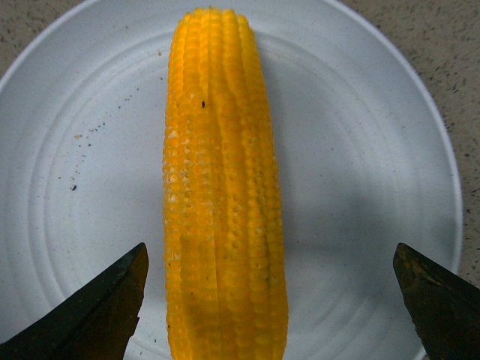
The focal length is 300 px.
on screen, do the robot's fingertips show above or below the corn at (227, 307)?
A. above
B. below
A
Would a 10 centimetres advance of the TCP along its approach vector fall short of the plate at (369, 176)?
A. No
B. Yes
A
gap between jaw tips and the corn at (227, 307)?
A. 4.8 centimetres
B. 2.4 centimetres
B
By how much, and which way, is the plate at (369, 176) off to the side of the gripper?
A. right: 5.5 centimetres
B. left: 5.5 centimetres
A
